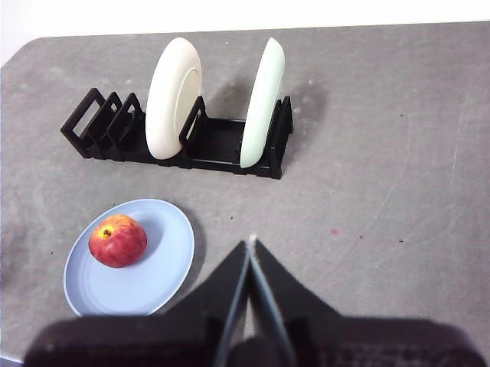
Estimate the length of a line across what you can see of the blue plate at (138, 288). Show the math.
True span ≈ 18.6 cm
Edge pixels: (67, 257), (192, 256)
Apparent span = √((192 − 67)² + (257 − 256)²) = 125 px
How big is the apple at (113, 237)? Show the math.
True span ≈ 7.3 cm
Edge pixels: (99, 223), (136, 260)
Apparent span = √((136 − 99)² + (260 − 223)²) = 52 px
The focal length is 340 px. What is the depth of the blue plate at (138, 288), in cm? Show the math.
Depth = focal length × true span / apparent span = 340 × 18.6 / 125 = 50.6 cm
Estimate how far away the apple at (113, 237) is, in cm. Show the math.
Depth = focal length × true span / apparent span = 340 × 7.3 / 52 = 47.7 cm
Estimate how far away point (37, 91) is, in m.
0.85
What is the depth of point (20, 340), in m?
0.49
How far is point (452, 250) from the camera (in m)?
0.46
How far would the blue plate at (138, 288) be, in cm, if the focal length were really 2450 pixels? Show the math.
Depth = focal length × true span / apparent span = 2450 × 18.6 / 125 = 364.6 cm
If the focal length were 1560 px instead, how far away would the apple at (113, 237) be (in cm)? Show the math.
Depth = focal length × true span / apparent span = 1560 × 7.3 / 52 = 219.0 cm
